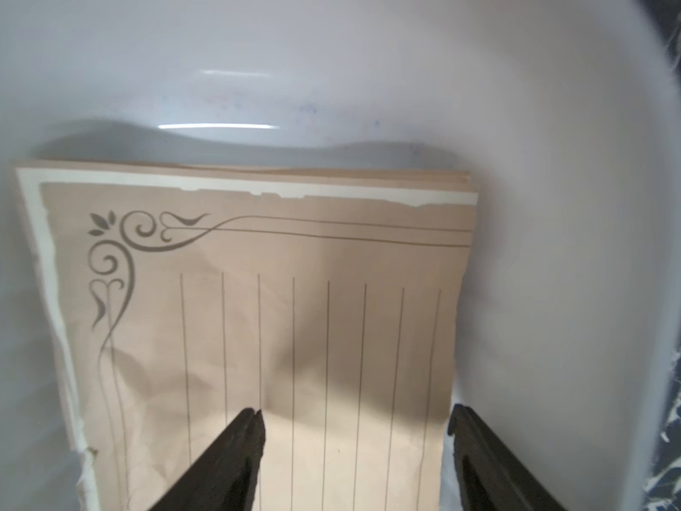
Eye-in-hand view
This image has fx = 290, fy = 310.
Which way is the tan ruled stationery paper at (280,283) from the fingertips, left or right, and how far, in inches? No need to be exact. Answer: 1 in to the left
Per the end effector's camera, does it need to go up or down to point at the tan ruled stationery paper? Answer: up
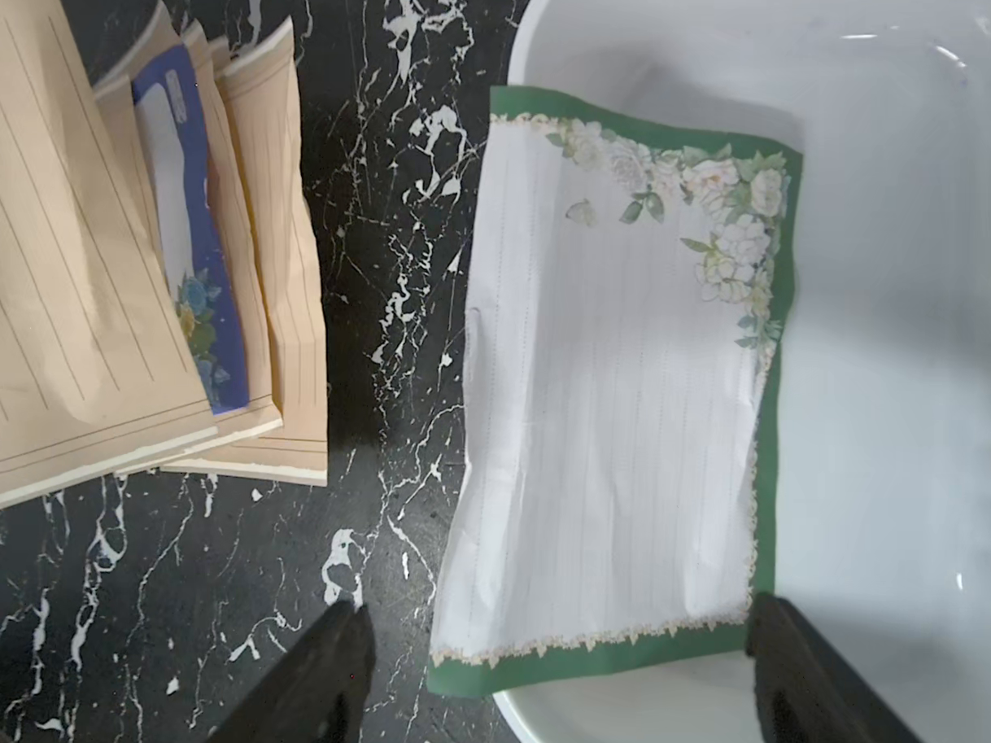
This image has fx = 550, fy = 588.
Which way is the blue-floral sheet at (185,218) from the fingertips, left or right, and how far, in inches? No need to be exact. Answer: 7 in to the left
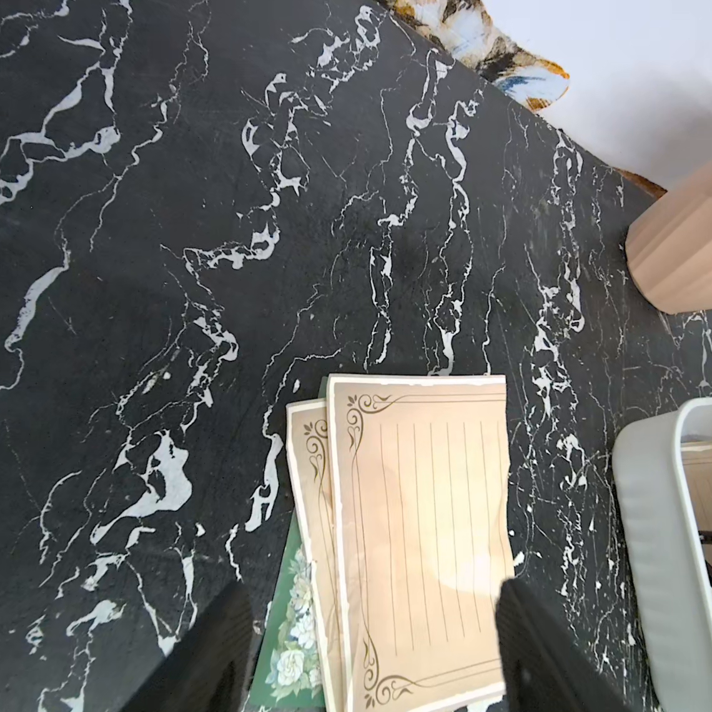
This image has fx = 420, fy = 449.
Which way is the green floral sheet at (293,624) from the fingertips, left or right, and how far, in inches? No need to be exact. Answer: 2 in to the left
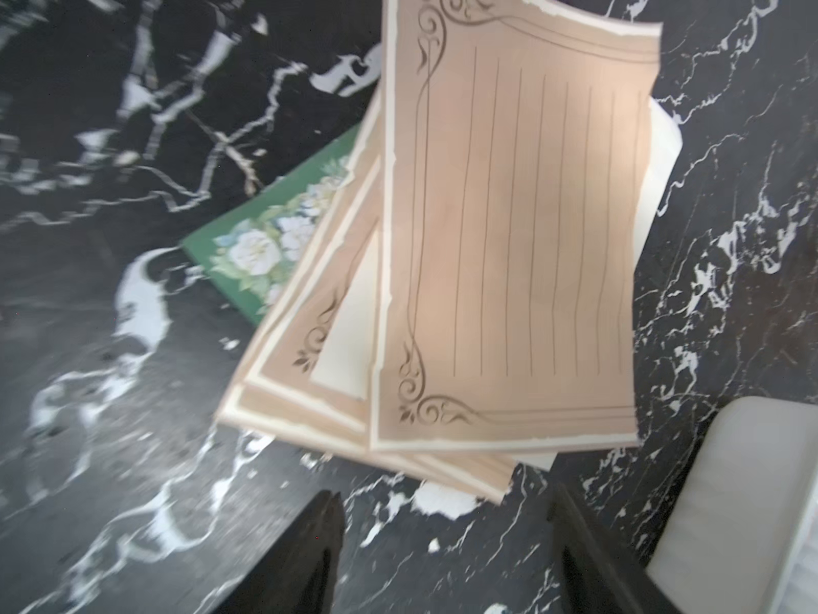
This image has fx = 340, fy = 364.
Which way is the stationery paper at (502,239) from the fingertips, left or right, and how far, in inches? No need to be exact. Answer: 1 in to the right
